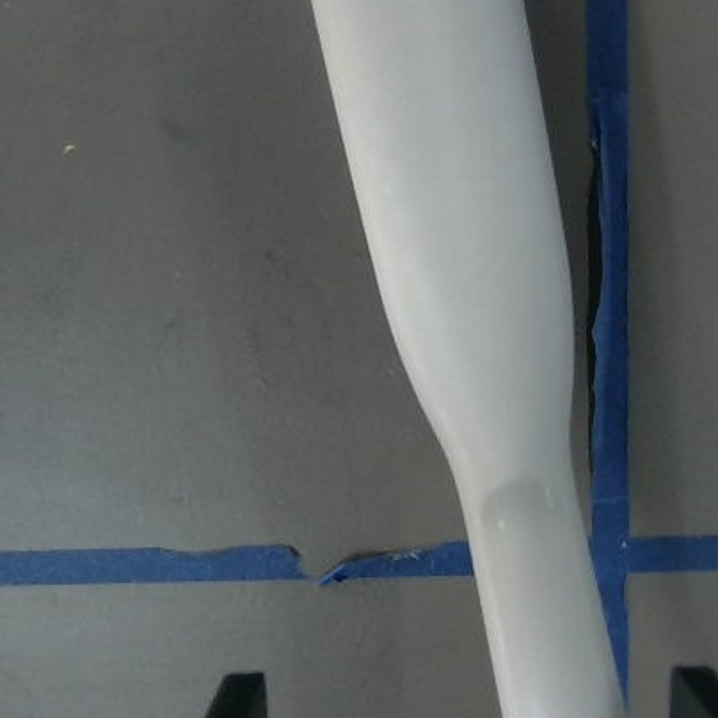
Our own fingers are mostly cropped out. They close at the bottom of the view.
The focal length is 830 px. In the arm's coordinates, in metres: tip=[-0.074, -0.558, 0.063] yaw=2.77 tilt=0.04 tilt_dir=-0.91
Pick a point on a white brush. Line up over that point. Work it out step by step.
White brush: at (430, 70)
Spot straight below the gripper: (459, 600)
Offset right in the image: about -0.005 m
Offset up in the image: about 0.120 m
Image right, in the arm's axes = (cos(yaw), sin(yaw)) = (cos(2.77), sin(2.77)) = (-0.932, 0.363)
Image up, in the arm's axes = (-sin(yaw), cos(yaw)) = (-0.363, -0.932)
Move = offset right * image right + offset up * image up = -0.005 * (-0.932, 0.363) + 0.120 * (-0.363, -0.932) = (-0.039, -0.114) m
Target = tip + move = (-0.074, -0.558) + (-0.039, -0.114) = (-0.113, -0.672) m
Distance to move = sqrt((-0.039)^2 + (-0.114)^2) = 0.120 m
Lined up before the move (within 0.02 m)? 0.120 >= 0.02, so no
